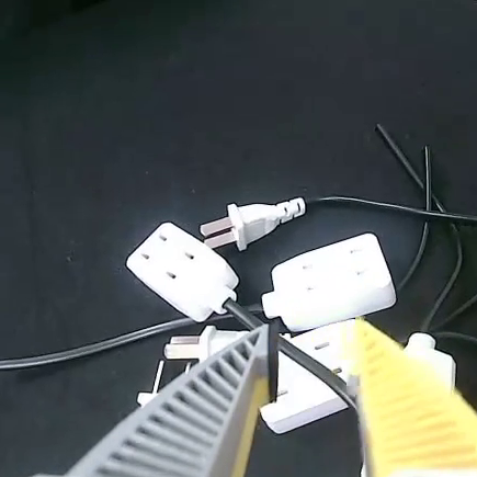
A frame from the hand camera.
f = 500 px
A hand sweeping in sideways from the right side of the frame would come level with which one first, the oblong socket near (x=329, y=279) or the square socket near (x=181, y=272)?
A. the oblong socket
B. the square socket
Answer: A
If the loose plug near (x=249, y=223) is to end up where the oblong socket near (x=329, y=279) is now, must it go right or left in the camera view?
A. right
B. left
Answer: A
